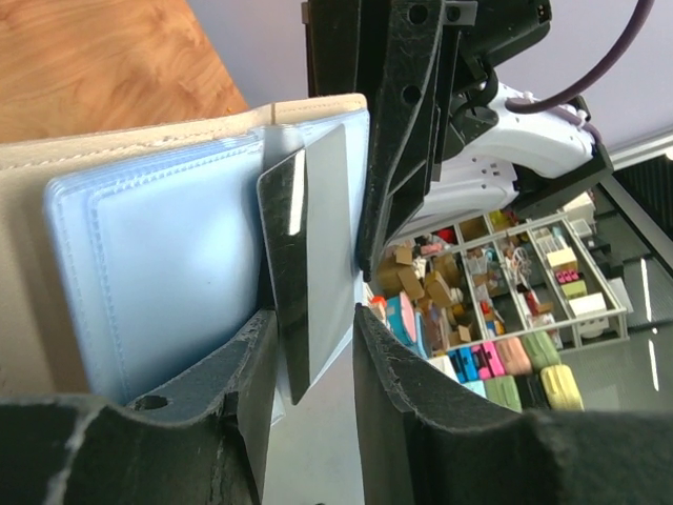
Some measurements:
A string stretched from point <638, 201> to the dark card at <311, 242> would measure 5836 millimeters.
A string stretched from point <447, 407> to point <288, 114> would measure 102 millimeters.
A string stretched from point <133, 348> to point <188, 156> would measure 45 millimeters.
